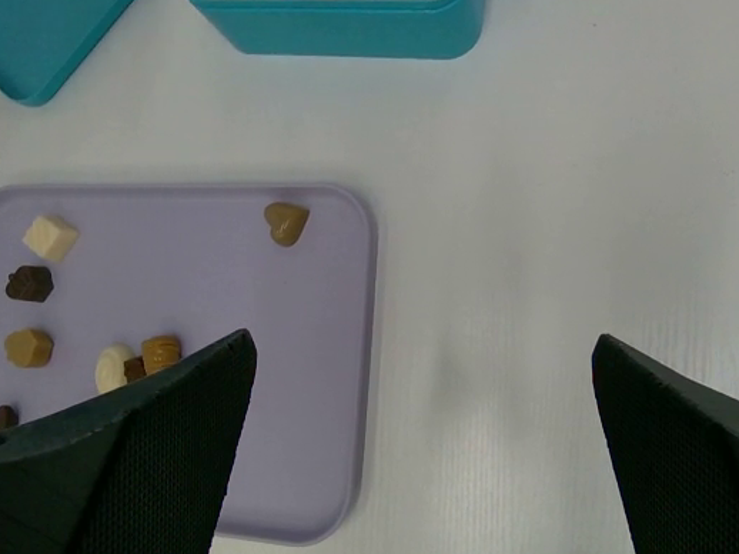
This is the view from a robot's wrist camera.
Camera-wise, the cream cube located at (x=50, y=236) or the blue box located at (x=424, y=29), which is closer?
The blue box.
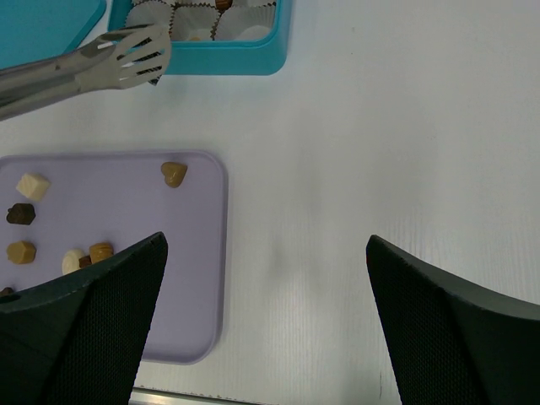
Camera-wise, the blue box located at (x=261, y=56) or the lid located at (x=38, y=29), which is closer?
The blue box.
